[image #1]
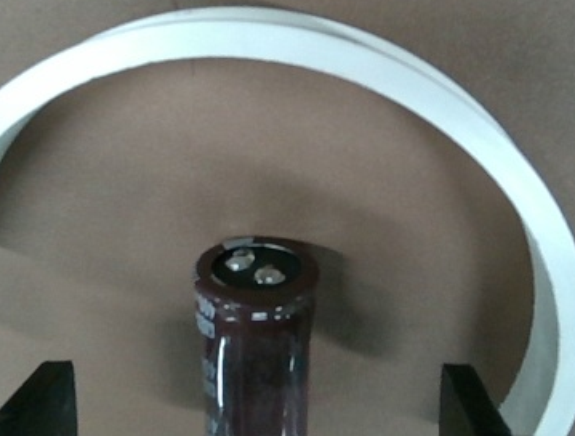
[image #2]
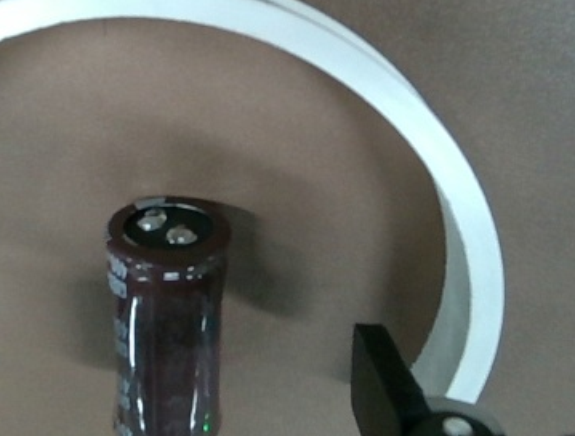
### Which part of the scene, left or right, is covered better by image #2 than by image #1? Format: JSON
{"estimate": "right"}

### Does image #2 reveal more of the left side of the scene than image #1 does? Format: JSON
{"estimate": "no"}

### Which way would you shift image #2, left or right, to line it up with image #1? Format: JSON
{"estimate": "right"}

